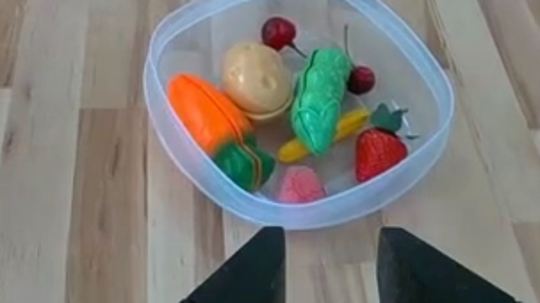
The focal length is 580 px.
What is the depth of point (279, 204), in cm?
32.5
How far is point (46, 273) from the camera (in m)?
0.32
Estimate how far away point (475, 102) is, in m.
0.42
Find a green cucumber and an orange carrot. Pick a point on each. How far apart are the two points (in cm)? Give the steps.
Green cucumber: at (321, 95), depth ~ 35.0 cm
Orange carrot: at (200, 113), depth ~ 33.5 cm
Difference across the image ~ 7.2 cm
Depth difference = 35.0 - 33.5 = 1.5 cm
Distance = sqrt(difference across the image**2 + depth difference**2) = sqrt(7.2**2 + 1.5**2) = 7.4 cm
